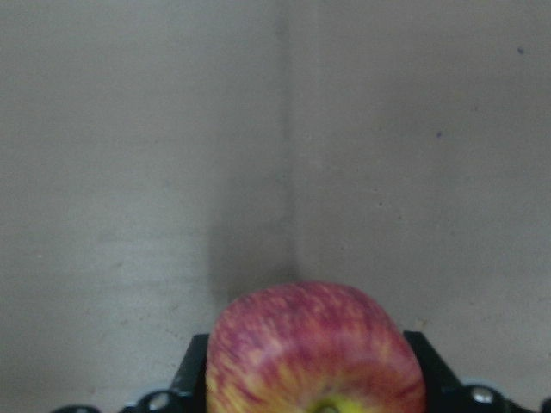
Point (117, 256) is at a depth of 0.168 metres.
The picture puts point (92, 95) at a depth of 0.167 metres.
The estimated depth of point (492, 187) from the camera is 0.164 metres.
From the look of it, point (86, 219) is 0.168 metres from the camera.
